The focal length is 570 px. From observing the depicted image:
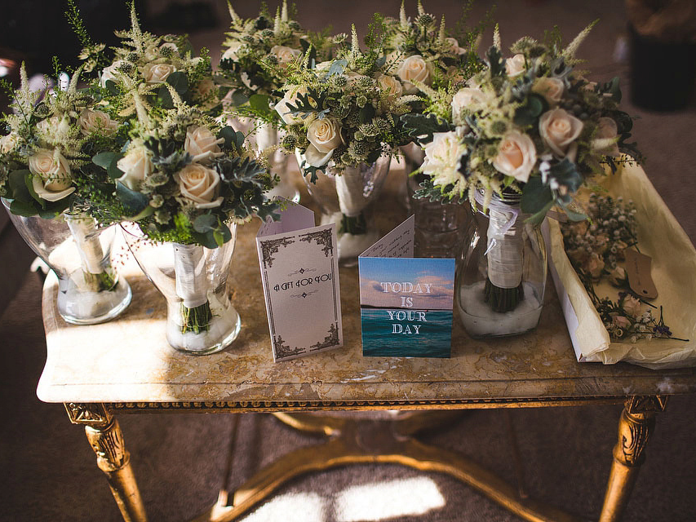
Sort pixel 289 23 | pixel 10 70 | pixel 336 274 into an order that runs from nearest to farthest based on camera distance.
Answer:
pixel 336 274 → pixel 289 23 → pixel 10 70

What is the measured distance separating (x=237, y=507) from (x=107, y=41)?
234cm

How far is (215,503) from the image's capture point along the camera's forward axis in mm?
1567

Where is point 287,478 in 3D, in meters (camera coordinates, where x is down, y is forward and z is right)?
(0.61, 1.61, -0.17)

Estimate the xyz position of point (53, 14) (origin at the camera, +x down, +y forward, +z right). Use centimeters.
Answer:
(-119, 278, -141)

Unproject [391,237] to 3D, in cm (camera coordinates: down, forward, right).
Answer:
(-4, 110, 8)

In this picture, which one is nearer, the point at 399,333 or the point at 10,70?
the point at 399,333

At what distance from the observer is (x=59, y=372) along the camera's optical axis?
44.9 inches

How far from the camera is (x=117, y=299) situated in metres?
1.28

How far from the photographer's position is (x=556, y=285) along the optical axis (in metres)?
1.26

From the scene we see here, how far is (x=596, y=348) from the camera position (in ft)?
3.38

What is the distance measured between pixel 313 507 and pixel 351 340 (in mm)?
663

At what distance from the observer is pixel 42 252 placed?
3.99 ft

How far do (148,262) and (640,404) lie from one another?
0.97 metres

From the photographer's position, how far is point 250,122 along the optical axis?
155 centimetres

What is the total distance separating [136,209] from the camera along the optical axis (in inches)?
36.6

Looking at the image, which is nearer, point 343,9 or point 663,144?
point 663,144

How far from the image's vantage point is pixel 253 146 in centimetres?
108

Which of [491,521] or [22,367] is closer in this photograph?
[491,521]

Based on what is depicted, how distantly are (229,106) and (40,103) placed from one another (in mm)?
435

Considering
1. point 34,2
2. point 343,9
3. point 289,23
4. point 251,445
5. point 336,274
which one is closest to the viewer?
point 336,274

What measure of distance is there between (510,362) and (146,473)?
117 cm

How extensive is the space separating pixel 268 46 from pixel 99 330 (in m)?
0.75
